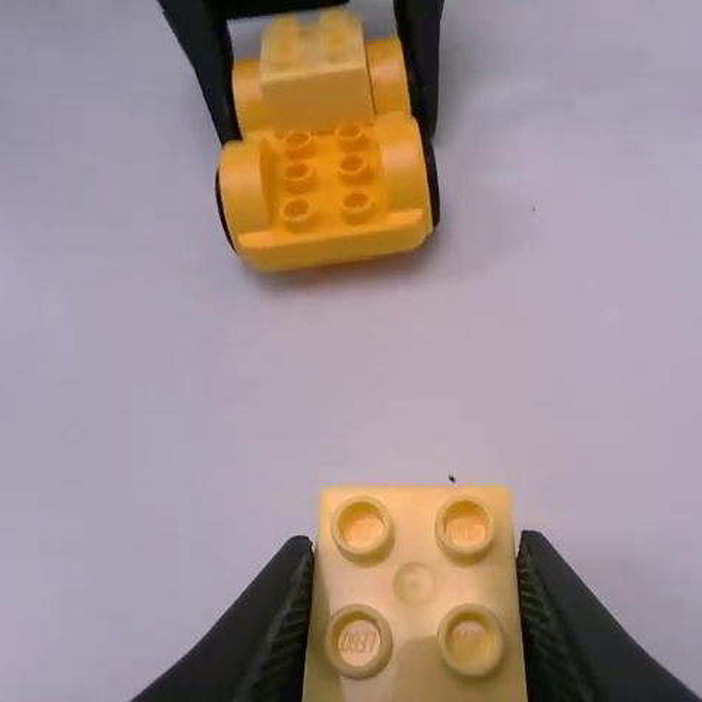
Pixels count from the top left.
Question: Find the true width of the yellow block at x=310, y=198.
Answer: 55 mm

